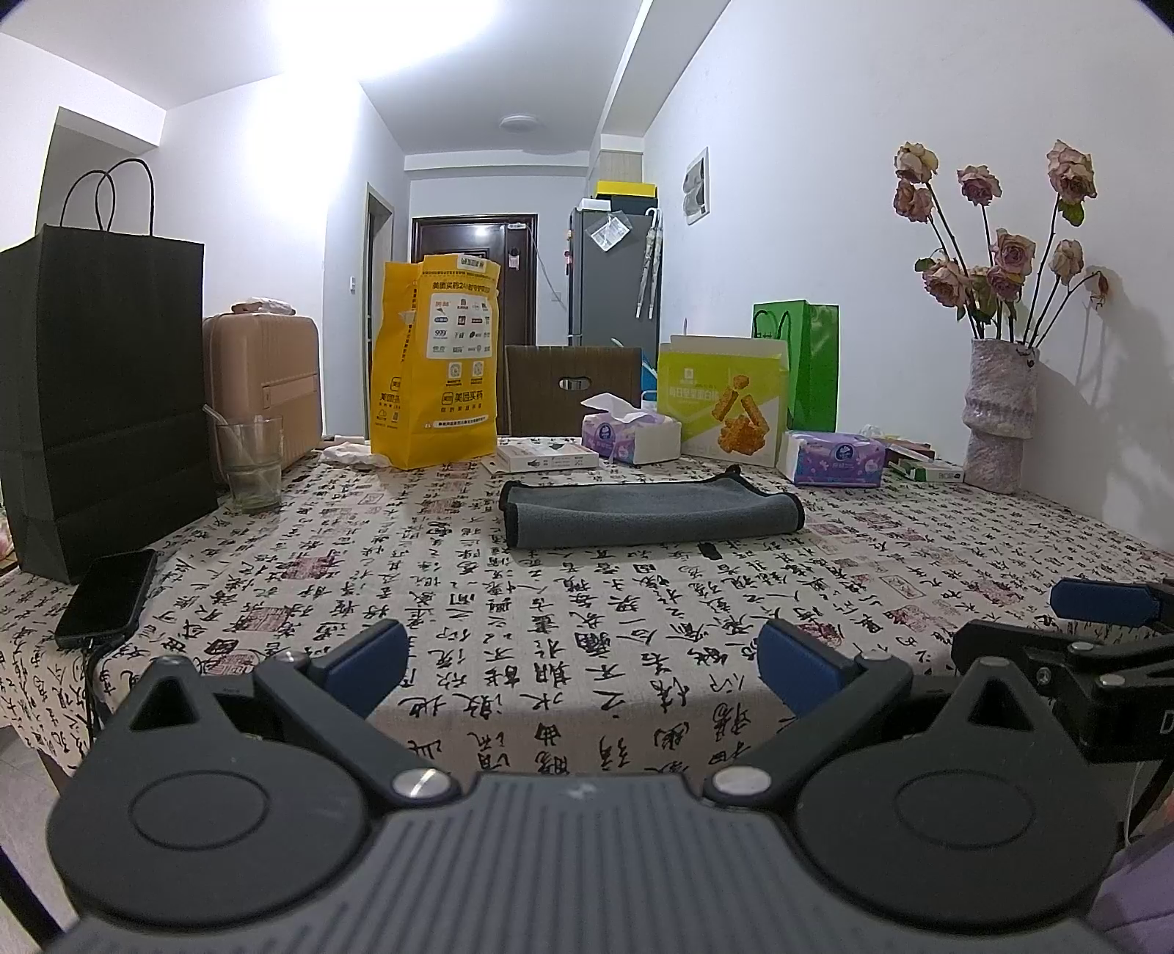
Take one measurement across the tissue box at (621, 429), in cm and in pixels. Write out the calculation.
Physical size ≈ 16.0 cm
Opposite edges: (582, 421), (680, 441)
Apparent size = √((680 - 582)² + (441 - 421)²) = 100 px
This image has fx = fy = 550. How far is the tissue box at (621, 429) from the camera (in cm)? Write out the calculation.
Distance from the camera = focal length · physical size / apparent size = 550 · 16.0 / 100 = 88.0 cm
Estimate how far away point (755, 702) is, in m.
0.280
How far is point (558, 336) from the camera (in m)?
4.964
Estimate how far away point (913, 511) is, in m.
0.606
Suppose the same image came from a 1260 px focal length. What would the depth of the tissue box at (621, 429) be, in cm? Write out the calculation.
Distance from the camera = focal length · physical size / apparent size = 1260 · 16.0 / 100 = 201.6 cm
